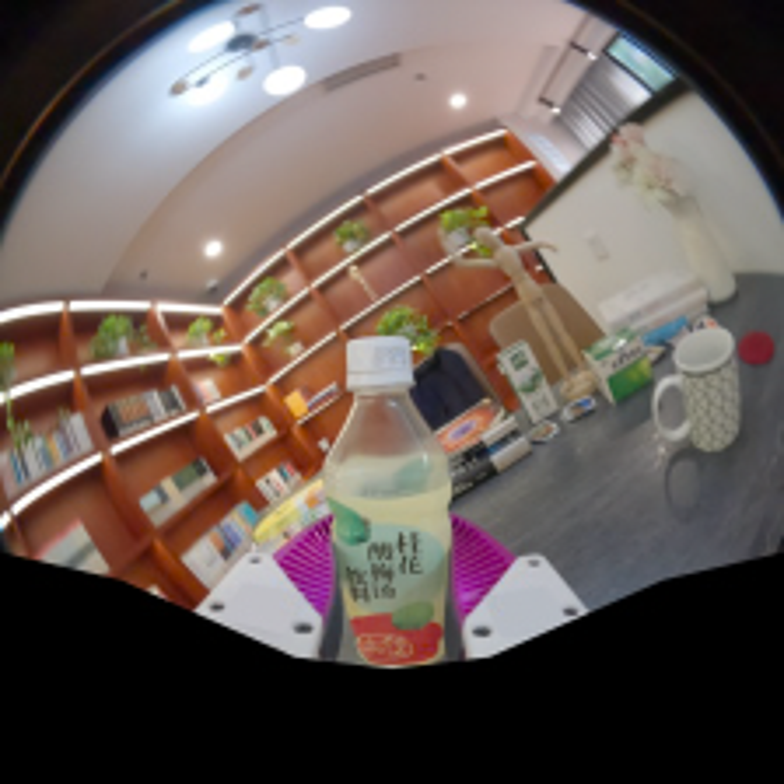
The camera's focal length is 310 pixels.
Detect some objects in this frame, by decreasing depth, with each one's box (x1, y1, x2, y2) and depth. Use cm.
- wooden bookshelf: [0, 130, 553, 609], 251.9 cm
- green potted plant: [262, 318, 304, 357], 243.8 cm
- green potted plant: [245, 276, 287, 315], 233.5 cm
- green potted plant: [374, 304, 438, 357], 225.0 cm
- green potted plant: [332, 220, 371, 252], 220.6 cm
- green potted plant: [186, 315, 214, 346], 202.9 cm
- green potted plant: [441, 206, 490, 252], 201.1 cm
- book: [196, 378, 220, 406], 194.1 cm
- green and white box: [497, 340, 560, 424], 45.5 cm
- wooden mannequin figure: [452, 228, 595, 399], 42.3 cm
- green and white box: [584, 329, 654, 402], 33.2 cm

